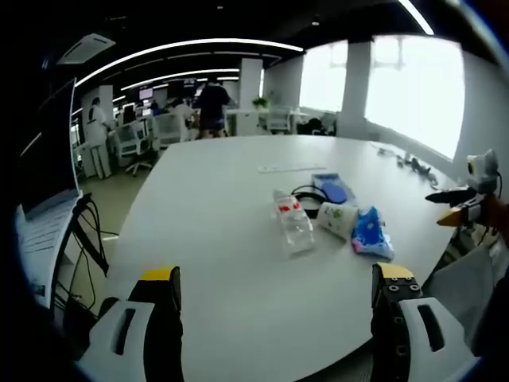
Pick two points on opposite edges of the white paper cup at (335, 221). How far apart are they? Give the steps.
True span: about 6.6 cm
Edge pixels: (331, 233), (341, 204)
Span in pixels = sqrt((341 - 331)^2 + (233 - 204)^2) = 31 px
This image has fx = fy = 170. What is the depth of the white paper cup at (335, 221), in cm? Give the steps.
Depth = focal length * true span / span in pixels = 170 * 6.6 / 31 = 36.2 cm
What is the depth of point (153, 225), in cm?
33.1
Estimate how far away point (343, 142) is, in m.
1.208
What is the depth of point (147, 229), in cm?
31.8
